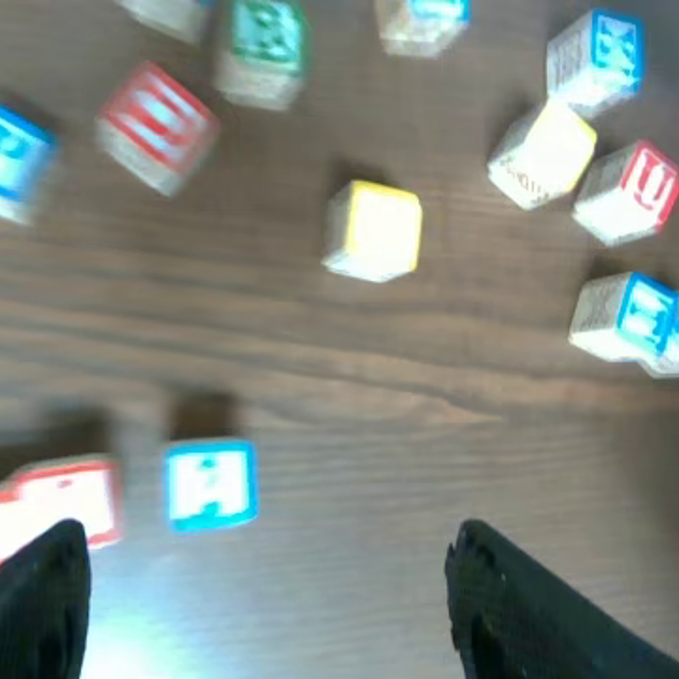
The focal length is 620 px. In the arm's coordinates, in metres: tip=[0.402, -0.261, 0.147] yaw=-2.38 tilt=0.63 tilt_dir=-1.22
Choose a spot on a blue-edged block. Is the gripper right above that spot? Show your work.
Blue-edged block: at (208, 464)
Going straight down, the gripper lands at: (152, 465)
Error right in the image ≈ 0.017 m
Error up in the image ≈ 0.003 m
Image right, in the arm's axes = (cos(yaw), sin(yaw)) = (cos(-2.38), sin(-2.38)) = (-0.724, -0.690)
Image up, in the arm's axes = (-sin(yaw), cos(yaw)) = (0.690, -0.724)
Move = error right * image right + error up * image up = 0.017 * (-0.724, -0.690) + 0.003 * (0.690, -0.724) = (-0.010, -0.014) m
New position = tip + move = (0.402, -0.261) + (-0.010, -0.014) = (0.392, -0.275) m
Length of the move = sqrt((-0.010)^2 + (-0.014)^2) = 0.017 m
Lined up (within 0.02 m)? 0.017 < 0.02, so yes
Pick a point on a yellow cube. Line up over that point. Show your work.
Yellow cube: at (376, 215)
Going straight down, the gripper lands at: (152, 465)
Error right in the image ≈ 0.082 m
Error up in the image ≈ 0.101 m
Image right, in the arm's axes = (cos(yaw), sin(yaw)) = (cos(-2.38), sin(-2.38)) = (-0.724, -0.690)
Image up, in the arm's axes = (-sin(yaw), cos(yaw)) = (0.690, -0.724)
Move = error right * image right + error up * image up = 0.082 * (-0.724, -0.690) + 0.101 * (0.690, -0.724) = (0.010, -0.130) m
New position = tip + move = (0.402, -0.261) + (0.010, -0.130) = (0.412, -0.391) m
Length of the move = sqrt(0.010^2 + (-0.130)^2) = 0.130 m
Lined up before moving (within 0.02 m)? 0.130 >= 0.02, so no
